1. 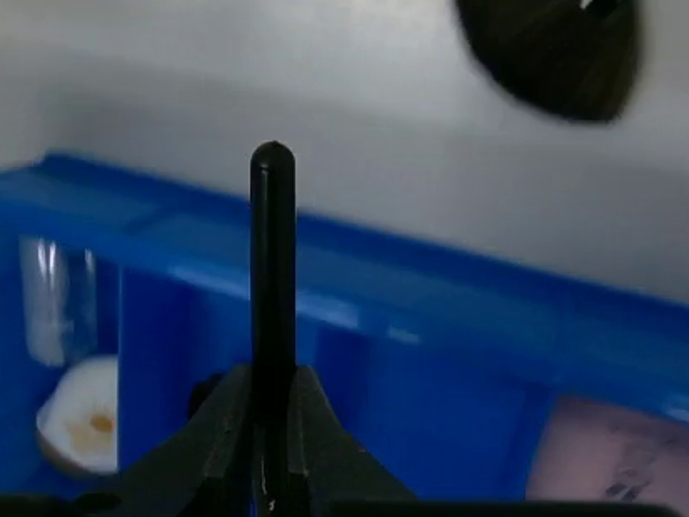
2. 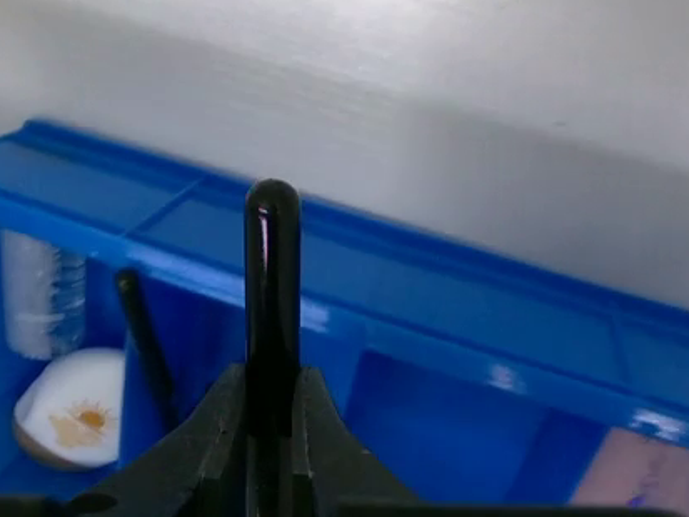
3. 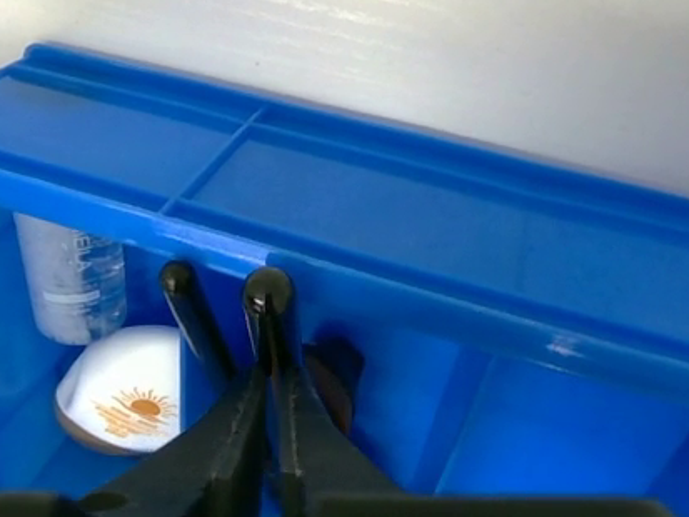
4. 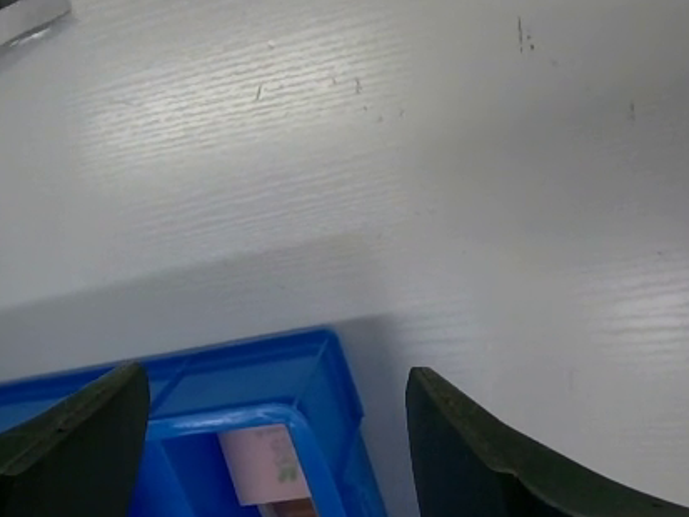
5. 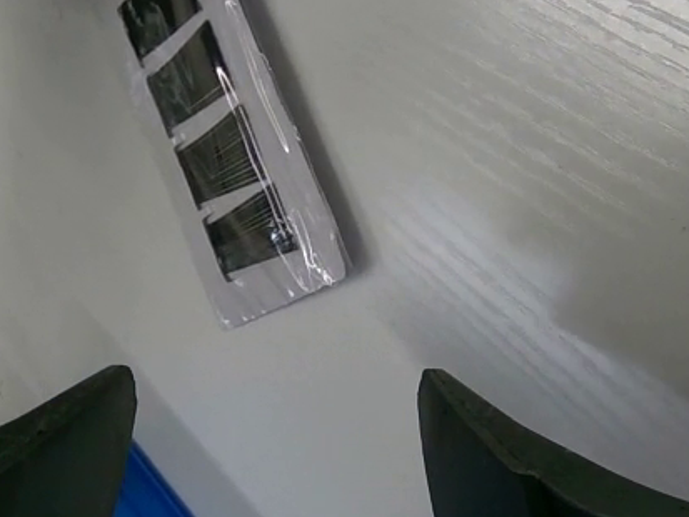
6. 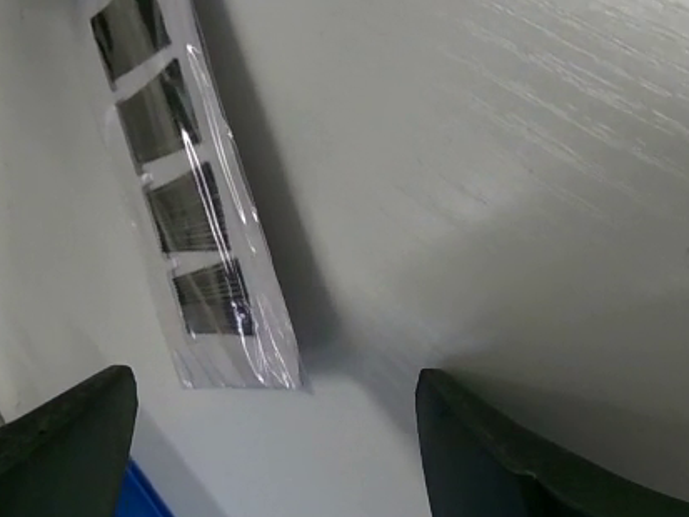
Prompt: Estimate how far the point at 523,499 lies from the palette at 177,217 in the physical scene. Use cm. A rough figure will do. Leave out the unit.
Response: 15

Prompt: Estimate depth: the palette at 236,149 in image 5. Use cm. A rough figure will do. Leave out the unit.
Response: 22

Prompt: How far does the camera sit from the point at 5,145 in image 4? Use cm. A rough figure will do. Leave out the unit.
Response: 34

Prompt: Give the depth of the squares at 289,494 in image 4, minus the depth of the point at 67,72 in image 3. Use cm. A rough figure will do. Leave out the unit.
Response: 15

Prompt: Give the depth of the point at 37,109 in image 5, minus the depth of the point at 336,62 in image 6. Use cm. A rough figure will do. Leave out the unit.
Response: 18

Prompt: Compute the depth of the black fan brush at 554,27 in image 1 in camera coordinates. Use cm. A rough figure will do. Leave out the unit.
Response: 23

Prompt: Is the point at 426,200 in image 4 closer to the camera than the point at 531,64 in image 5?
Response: no

